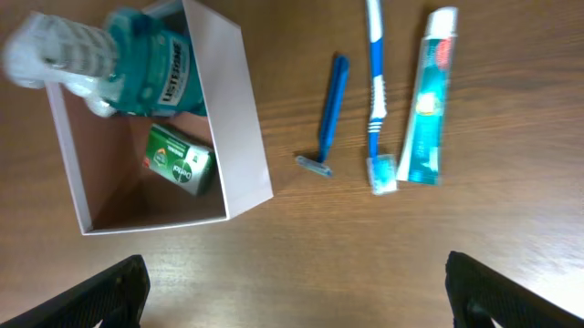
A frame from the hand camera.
<question>Is the blue-and-white toothbrush located at x=380, y=162 at a distance of less than 11 centimetres from the tips of the gripper fingers?</question>
<answer>No</answer>
<question>Is the blue razor located at x=315, y=165 at a distance of less than 10 centimetres from the tips of the gripper fingers?</question>
<answer>No</answer>
